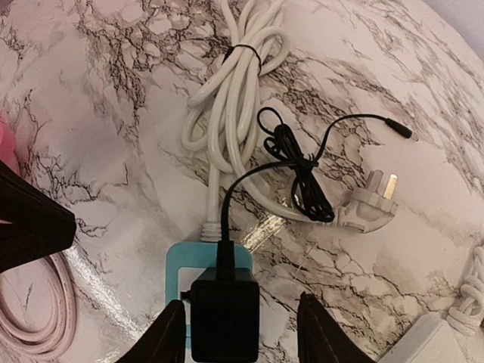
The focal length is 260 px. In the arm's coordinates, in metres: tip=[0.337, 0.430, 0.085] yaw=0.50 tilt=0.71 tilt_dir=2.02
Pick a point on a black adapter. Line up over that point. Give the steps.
Black adapter: pixel (224, 298)
Where the gripper would land: (238, 311)
Gap right in the image ≈ -0.006 m
Gap up in the image ≈ 0.006 m
Image right, in the arm's axes = (cos(yaw), sin(yaw)) = (cos(0.50), sin(0.50)) = (0.878, 0.479)
Image up, in the arm's axes = (-sin(yaw), cos(yaw)) = (-0.479, 0.878)
Move = gap right × image right + gap up × image up = -0.006 × (0.878, 0.479) + 0.006 × (-0.479, 0.878) = (-0.008, 0.002) m
New position = tip + move = (0.337, 0.430) + (-0.008, 0.002) = (0.329, 0.432) m
Length of the move = √((-0.008)² + 0.002²) = 0.008 m
Lined up already (within 0.02 m)? 0.008 < 0.02, so yes
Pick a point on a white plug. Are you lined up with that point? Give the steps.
White plug: pixel (368, 211)
Where the gripper would land: (238, 311)
Gap right in the image ≈ 0.087 m
Gap up in the image ≈ 0.045 m
Image right, in the arm's axes = (cos(yaw), sin(yaw)) = (cos(0.50), sin(0.50)) = (0.878, 0.479)
Image up, in the arm's axes = (-sin(yaw), cos(yaw)) = (-0.479, 0.878)
Move = gap right × image right + gap up × image up = 0.087 × (0.878, 0.479) + 0.045 × (-0.479, 0.878) = (0.055, 0.081) m
New position = tip + move = (0.337, 0.430) + (0.055, 0.081) = (0.392, 0.511) m
Length of the move = √(0.055² + 0.081²) = 0.098 m
Lined up (within 0.02 m)? 0.098 ≥ 0.02, so no
